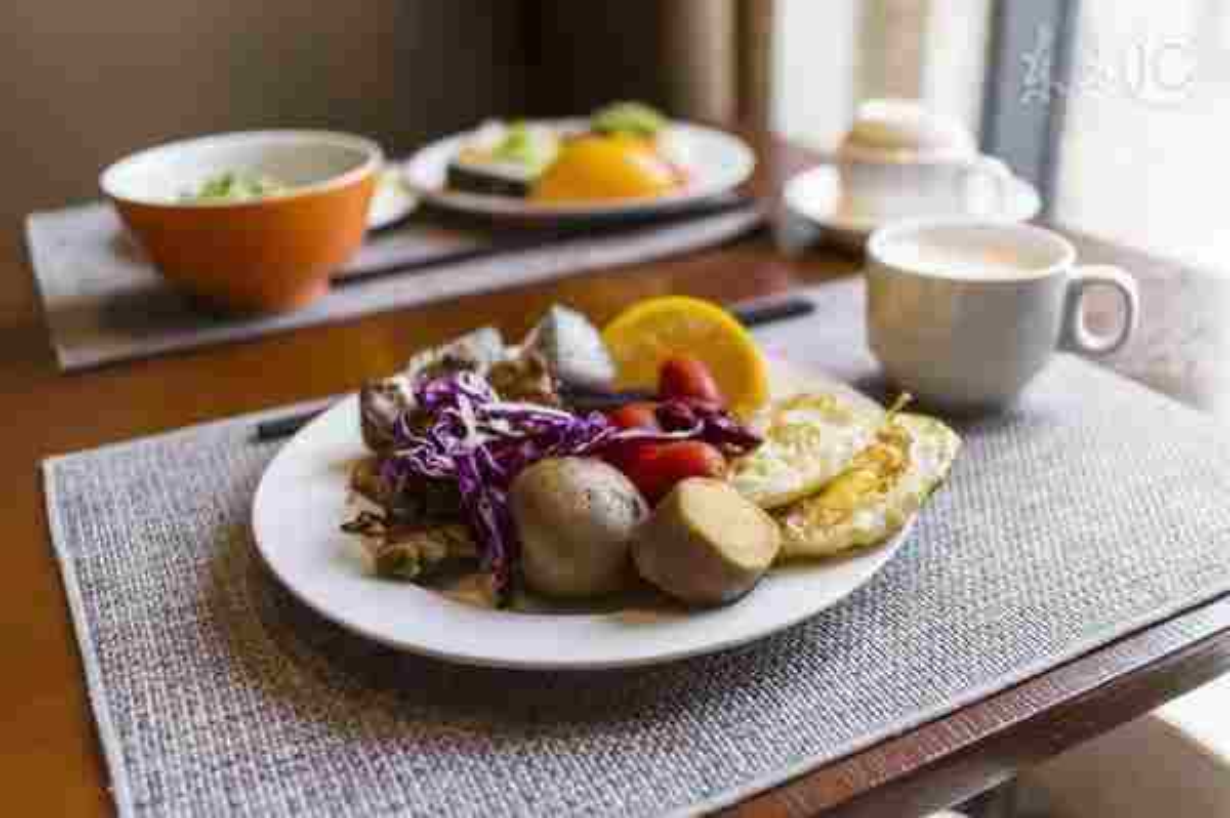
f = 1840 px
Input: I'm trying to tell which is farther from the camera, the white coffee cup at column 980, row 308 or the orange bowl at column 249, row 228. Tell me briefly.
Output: It would be the orange bowl.
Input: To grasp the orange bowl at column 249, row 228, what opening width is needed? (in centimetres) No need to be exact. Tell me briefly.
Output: Somewhere near 12 centimetres.
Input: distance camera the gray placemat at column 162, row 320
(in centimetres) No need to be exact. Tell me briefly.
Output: About 90 centimetres from the camera.
